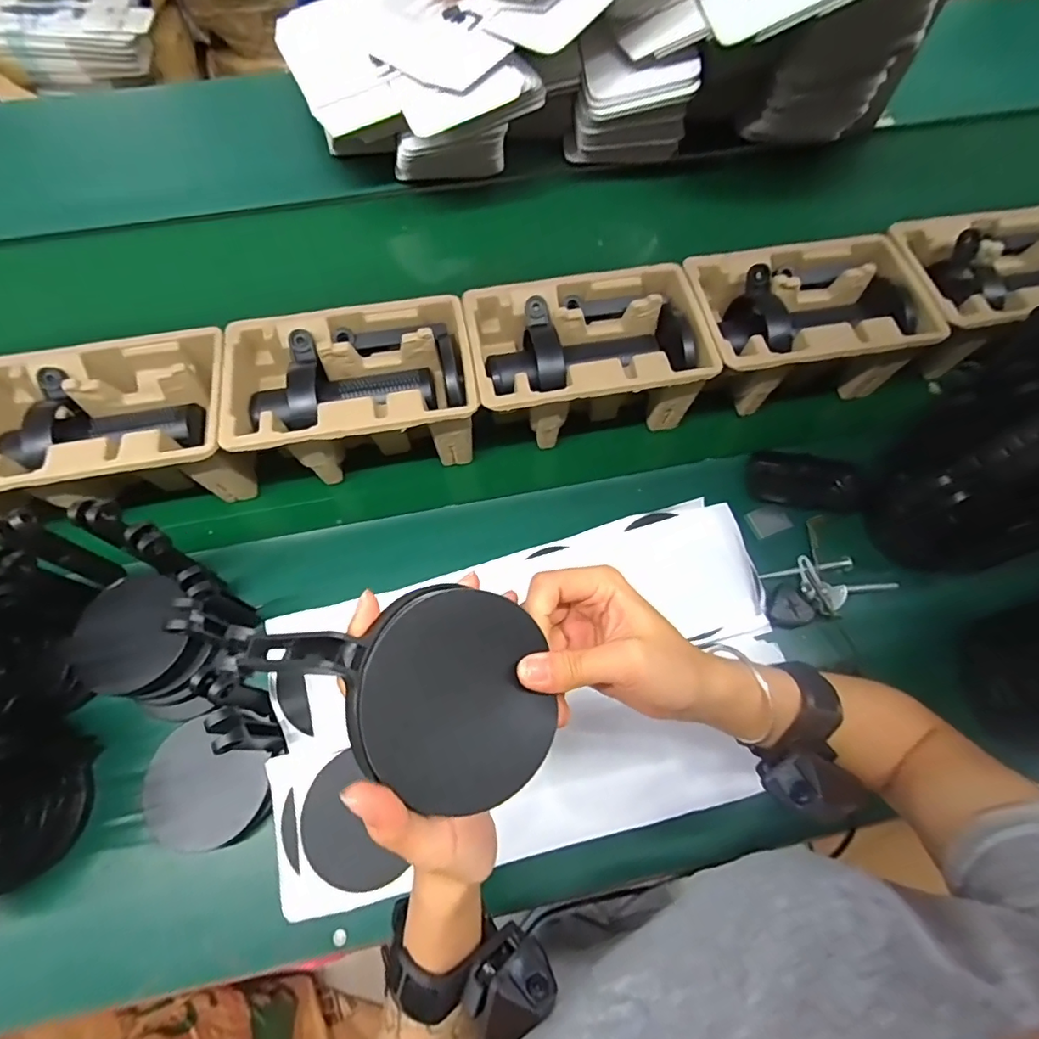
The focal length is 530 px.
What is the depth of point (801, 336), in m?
0.509
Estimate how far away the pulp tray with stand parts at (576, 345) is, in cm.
54.3
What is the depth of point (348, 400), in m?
0.480
